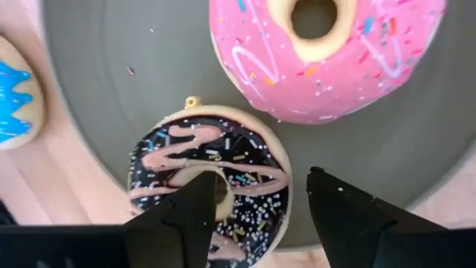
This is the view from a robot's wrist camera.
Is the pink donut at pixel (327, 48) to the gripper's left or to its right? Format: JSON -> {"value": "right"}
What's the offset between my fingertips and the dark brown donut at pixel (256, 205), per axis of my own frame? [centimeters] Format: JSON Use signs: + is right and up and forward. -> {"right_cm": -0.3, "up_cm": -0.7, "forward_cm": -1.2}
